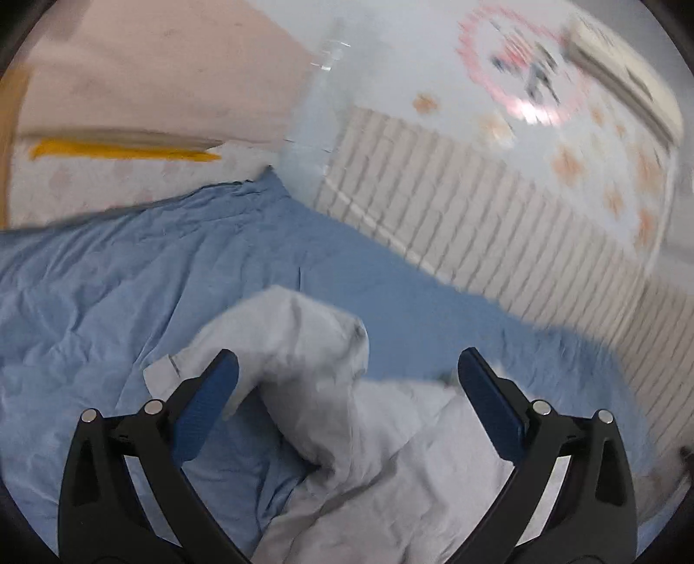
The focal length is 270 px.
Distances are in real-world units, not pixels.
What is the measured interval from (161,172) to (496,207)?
1363 millimetres

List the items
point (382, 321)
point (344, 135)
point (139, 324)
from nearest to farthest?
1. point (139, 324)
2. point (382, 321)
3. point (344, 135)

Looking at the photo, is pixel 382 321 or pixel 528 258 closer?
pixel 382 321

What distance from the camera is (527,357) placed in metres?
0.676

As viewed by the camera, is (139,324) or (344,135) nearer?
(139,324)

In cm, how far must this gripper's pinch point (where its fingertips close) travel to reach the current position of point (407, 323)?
47.0

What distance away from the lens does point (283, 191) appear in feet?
3.610

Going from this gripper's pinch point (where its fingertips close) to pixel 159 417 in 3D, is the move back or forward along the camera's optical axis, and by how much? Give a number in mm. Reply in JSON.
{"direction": "back", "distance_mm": 74}

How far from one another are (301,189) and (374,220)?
1.393 feet

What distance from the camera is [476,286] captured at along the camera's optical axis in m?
1.207

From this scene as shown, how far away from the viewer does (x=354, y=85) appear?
1.163 m

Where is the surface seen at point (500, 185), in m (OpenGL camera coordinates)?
(0.724, 0.462, -1.071)

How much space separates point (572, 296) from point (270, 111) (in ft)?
5.535

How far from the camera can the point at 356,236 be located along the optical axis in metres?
1.028

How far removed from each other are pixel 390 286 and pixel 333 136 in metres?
0.965

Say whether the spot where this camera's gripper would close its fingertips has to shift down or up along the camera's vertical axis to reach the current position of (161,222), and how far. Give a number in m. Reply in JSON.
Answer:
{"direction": "up", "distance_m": 0.169}

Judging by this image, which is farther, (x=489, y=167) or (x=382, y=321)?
(x=489, y=167)

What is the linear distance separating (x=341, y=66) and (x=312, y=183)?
2.327 ft

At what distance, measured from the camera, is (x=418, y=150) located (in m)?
1.164

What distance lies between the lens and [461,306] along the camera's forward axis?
0.827 metres

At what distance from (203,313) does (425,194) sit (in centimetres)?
112.7

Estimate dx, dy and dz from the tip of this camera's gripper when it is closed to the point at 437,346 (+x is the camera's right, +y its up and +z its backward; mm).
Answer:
(191, -97, -411)

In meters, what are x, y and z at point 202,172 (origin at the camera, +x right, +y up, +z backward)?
(-0.517, 0.399, -0.820)

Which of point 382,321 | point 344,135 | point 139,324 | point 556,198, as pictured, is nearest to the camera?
point 139,324

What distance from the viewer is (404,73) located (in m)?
1.066

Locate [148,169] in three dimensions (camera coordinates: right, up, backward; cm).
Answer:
(-59.8, 34.6, -60.9)

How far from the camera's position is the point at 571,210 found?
0.961 m
